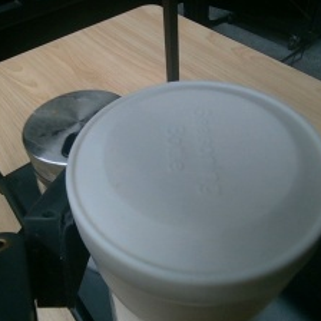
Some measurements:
The camera sees pixel <147, 73> at a depth of 14 in.
Of pixel <11, 102> and pixel <63, 154>, the one in front from the camera's view is pixel <63, 154>.
From the lens, pixel <318, 68> is about 60 in away.
The depth at pixel <29, 151> is 5 in.
